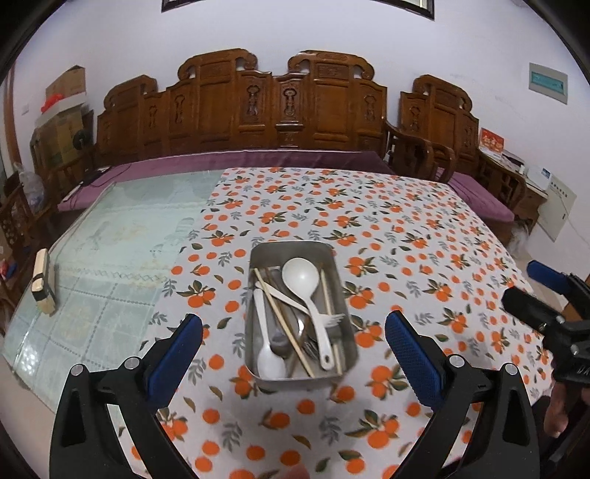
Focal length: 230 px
Operator: The spot at (353, 164) is how far from the camera?
Robot: 1.088 metres
Operator: i need the depth for the spot at (240, 410)
Robot: 0.208 metres
Operator: Tell me the distance between the spot at (478, 340) and the spot at (266, 122).
Robot: 1.373 metres
Operator: What's the camera depth reading for the spot at (188, 174)?
Robot: 0.688 metres
Operator: Estimate the camera's range to the spot at (207, 135).
Robot: 1.196 metres
Operator: From the camera's point of view, is the spot at (266, 122) or the spot at (276, 405) farther away?
Robot: The spot at (266, 122)
Operator: Let me know the depth of the spot at (478, 340).
Robot: 0.263 metres
Operator: Now find how far the spot at (240, 410) is from the spot at (353, 164).
Robot: 1.144 metres
